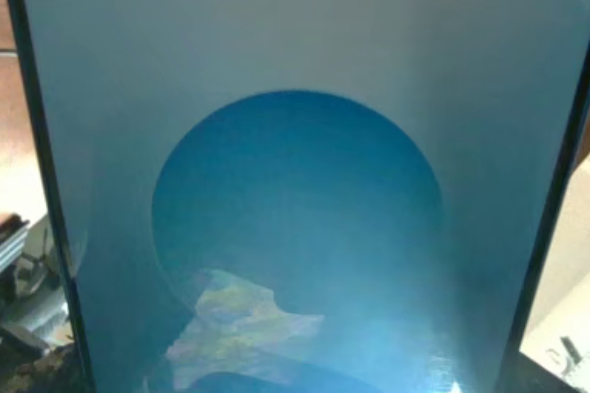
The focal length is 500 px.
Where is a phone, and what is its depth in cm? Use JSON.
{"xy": [308, 82], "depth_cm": 7.0}
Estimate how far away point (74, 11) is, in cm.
6.7
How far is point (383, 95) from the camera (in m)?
0.07
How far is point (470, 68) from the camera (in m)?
0.07
